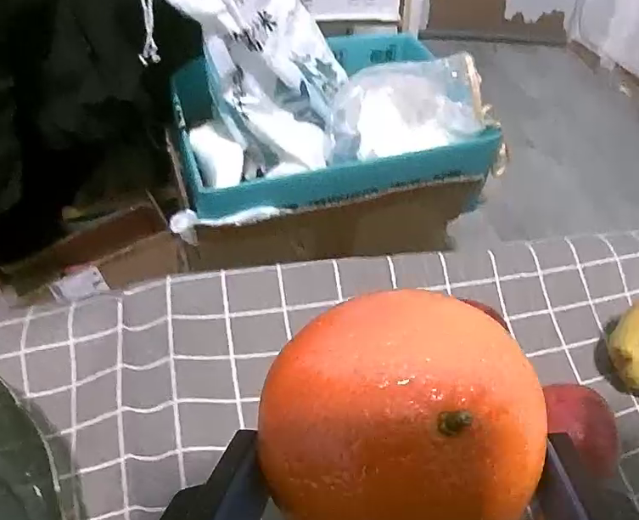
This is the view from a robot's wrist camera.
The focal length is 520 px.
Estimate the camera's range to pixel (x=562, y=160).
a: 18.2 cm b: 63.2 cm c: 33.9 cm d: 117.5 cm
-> d: 117.5 cm
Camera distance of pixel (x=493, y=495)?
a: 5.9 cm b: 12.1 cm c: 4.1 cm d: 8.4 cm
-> d: 8.4 cm
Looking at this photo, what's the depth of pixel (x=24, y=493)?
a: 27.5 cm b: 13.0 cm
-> a: 27.5 cm
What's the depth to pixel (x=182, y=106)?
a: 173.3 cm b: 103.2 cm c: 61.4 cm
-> c: 61.4 cm
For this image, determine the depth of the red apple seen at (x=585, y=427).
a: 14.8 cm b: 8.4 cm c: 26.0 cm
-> c: 26.0 cm
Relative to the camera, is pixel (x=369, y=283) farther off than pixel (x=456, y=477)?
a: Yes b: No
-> a: Yes
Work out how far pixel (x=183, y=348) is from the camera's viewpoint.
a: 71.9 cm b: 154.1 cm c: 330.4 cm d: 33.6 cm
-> d: 33.6 cm
